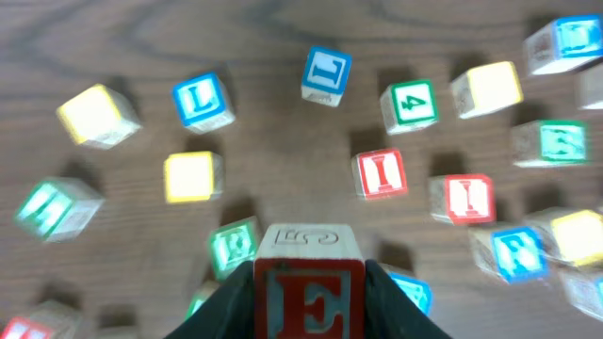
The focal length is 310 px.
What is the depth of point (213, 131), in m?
0.24
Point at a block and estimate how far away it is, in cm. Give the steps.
Position in the image: (308, 265)
Endpoints: (254, 281), (364, 281)
Size in pixels = 364 - 254 = 110 px
Real size ~ 2.9 cm
Distance from the camera = focal length * real size / size in pixels = 310 * 2.9 / 110 = 8.2 cm
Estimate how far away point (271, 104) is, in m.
0.24
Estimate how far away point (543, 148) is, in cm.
21.1
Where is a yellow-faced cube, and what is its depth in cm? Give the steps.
Position in the image: (193, 168)
Endpoints: (191, 153), (195, 201)
Size in pixels = sqrt((195 - 191)**2 + (201 - 153)**2) = 48 px
Real size ~ 3.3 cm
Distance from the camera = focal length * real size / size in pixels = 310 * 3.3 / 48 = 21.3 cm
